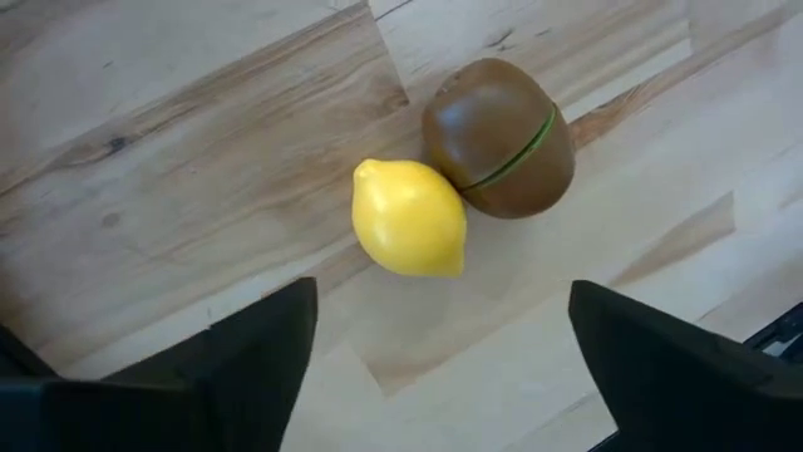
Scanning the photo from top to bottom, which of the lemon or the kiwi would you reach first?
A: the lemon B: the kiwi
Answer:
B
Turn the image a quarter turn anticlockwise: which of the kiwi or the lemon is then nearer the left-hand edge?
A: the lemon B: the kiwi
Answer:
B
